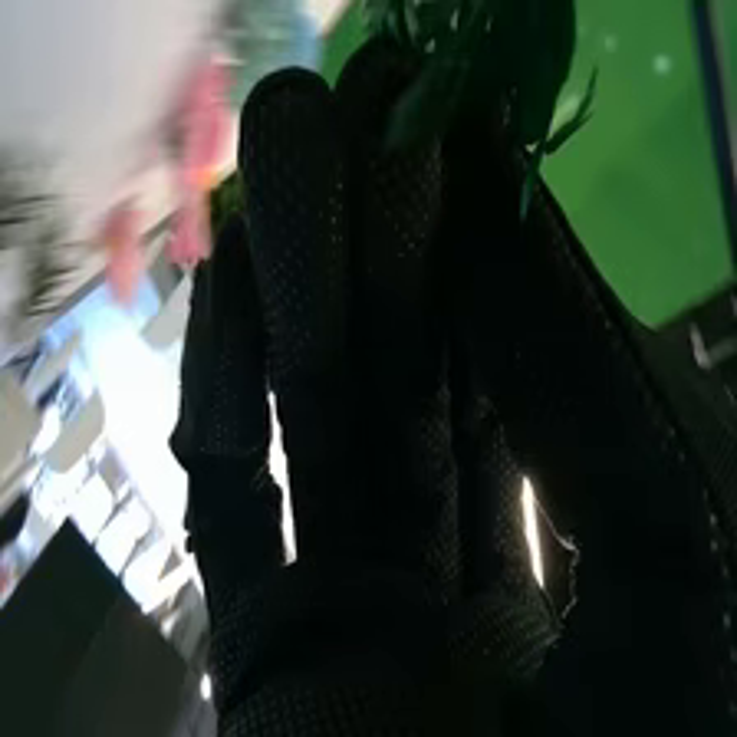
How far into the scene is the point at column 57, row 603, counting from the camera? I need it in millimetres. 762 millimetres
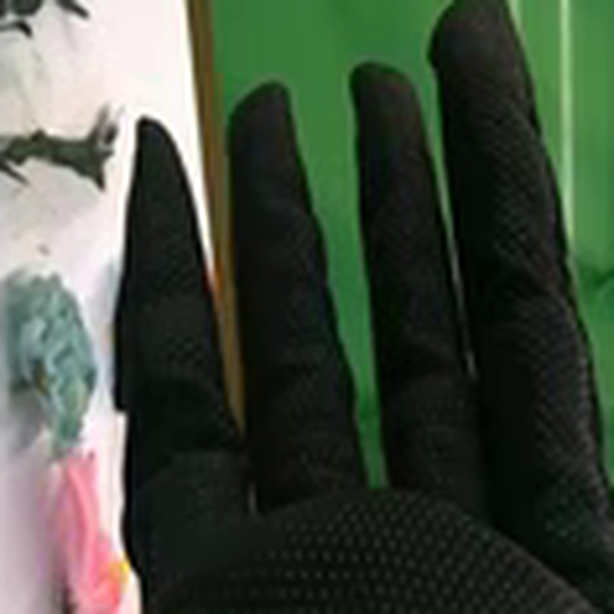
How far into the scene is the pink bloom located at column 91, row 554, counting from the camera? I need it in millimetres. 289 millimetres
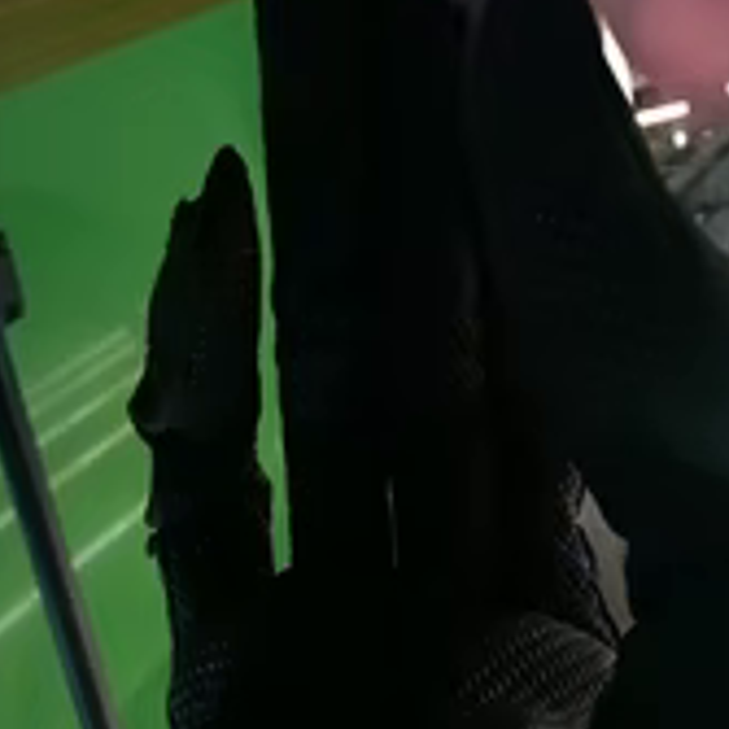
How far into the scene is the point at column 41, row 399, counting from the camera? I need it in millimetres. 993 millimetres
